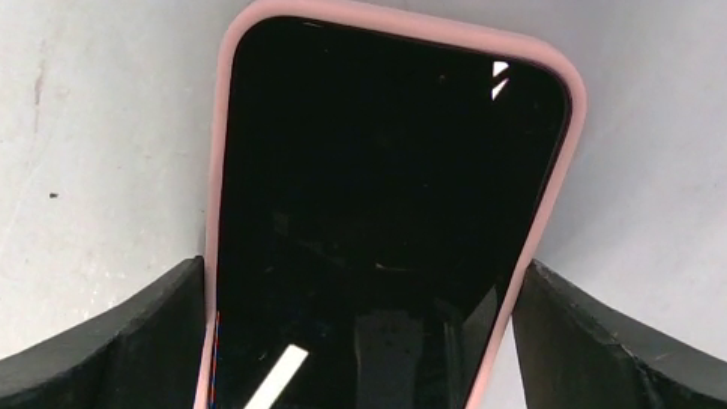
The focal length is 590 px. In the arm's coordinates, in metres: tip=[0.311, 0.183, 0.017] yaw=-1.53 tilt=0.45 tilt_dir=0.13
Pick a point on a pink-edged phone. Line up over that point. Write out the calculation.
Pink-edged phone: pixel (392, 152)
Spot straight below the gripper: (362, 268)
Error right in the picture ~ 0.007 m
Error up in the picture ~ 0.036 m
Picture right, in the arm's axes = (cos(yaw), sin(yaw)) = (cos(-1.53), sin(-1.53)) = (0.041, -0.999)
Picture up, in the arm's axes = (-sin(yaw), cos(yaw)) = (0.999, 0.041)
Move = error right * picture right + error up * picture up = 0.007 * (0.041, -0.999) + 0.036 * (0.999, 0.041) = (0.036, -0.006) m
Goal = tip + move = (0.311, 0.183) + (0.036, -0.006) = (0.347, 0.177) m
Length of the move = sqrt(0.036**2 + (-0.006)**2) = 0.036 m
Lined up before the move (within 0.02 m)? 0.036 >= 0.02, so no
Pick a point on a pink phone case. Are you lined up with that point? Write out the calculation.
Pink phone case: pixel (278, 3)
Spot straight below the gripper: (362, 268)
Error right in the picture ~ -0.016 m
Error up in the picture ~ 0.065 m
Picture right, in the arm's axes = (cos(yaw), sin(yaw)) = (cos(-1.53), sin(-1.53)) = (0.041, -0.999)
Picture up, in the arm's axes = (-sin(yaw), cos(yaw)) = (0.999, 0.041)
Move = error right * picture right + error up * picture up = -0.016 * (0.041, -0.999) + 0.065 * (0.999, 0.041) = (0.064, 0.019) m
Goal = tip + move = (0.311, 0.183) + (0.064, 0.019) = (0.375, 0.202) m
Length of the move = sqrt(0.064**2 + 0.019**2) = 0.067 m
Lined up (within 0.02 m)? 0.067 >= 0.02, so no
